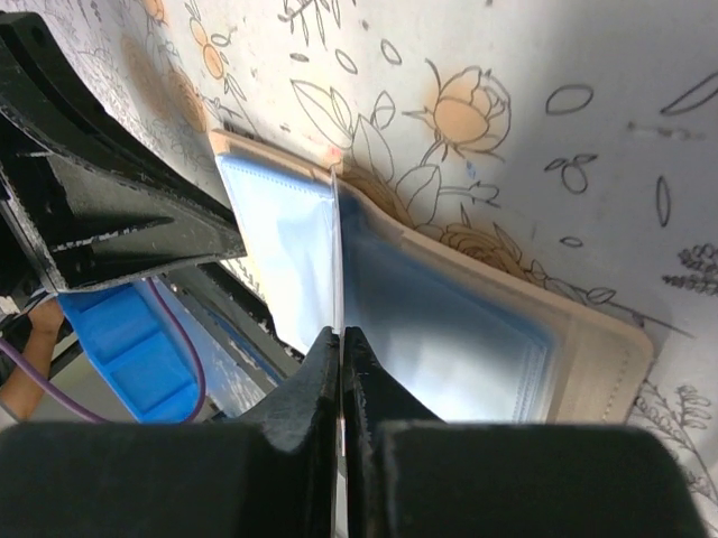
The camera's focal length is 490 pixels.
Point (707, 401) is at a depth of 0.090 m.
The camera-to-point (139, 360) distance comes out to 0.773 m.
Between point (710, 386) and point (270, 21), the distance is 0.129 m.
